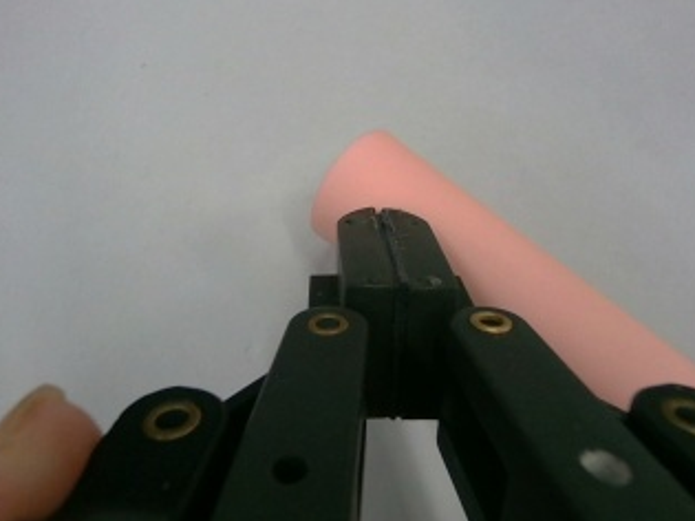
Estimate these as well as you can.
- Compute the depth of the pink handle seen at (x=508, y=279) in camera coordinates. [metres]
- Its depth is about 0.109 metres.
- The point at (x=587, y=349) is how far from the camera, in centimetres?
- It's roughly 10.0 centimetres from the lens.
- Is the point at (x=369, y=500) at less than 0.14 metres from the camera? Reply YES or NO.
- YES
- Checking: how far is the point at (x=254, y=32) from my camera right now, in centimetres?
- Around 17.2 centimetres.
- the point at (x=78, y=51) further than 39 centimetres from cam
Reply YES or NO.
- NO
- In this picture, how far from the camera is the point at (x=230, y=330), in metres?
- About 0.123 metres from the camera.
